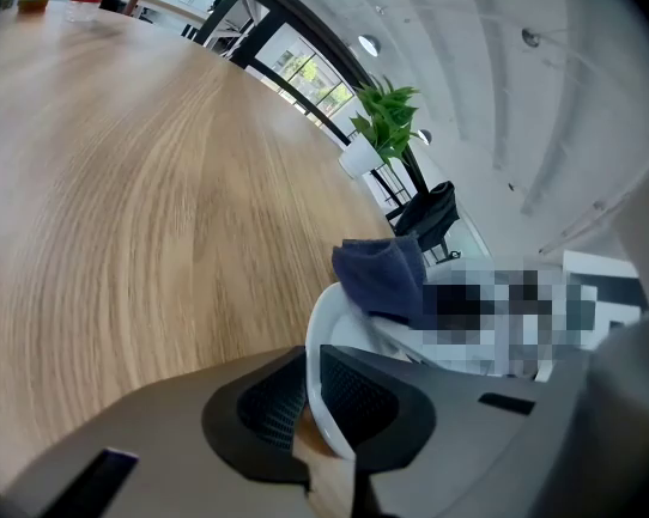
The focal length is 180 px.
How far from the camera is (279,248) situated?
138mm

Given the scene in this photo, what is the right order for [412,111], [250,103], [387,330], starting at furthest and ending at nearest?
[412,111]
[250,103]
[387,330]

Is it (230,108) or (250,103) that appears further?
(250,103)

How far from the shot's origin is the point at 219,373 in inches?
2.44

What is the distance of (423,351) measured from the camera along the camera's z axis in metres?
0.112

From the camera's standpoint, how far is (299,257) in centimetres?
15.1

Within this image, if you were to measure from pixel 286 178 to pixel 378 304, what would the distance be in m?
0.167

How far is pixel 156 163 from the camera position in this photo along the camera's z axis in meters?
0.080

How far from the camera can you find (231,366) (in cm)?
7.2

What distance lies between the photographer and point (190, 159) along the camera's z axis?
10.3 centimetres

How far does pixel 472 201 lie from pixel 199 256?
589.2 cm

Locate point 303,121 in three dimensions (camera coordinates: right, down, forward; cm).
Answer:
(-5.2, -37.5, 42.1)

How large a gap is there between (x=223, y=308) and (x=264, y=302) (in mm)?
26

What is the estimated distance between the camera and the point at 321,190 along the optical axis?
26.1 centimetres

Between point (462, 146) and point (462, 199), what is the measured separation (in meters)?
1.494

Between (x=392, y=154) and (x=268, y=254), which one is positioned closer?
(x=268, y=254)

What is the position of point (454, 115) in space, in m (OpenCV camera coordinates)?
(3.647, -3.946, 3.646)

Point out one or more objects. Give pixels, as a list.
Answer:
- white plate [317, 342]
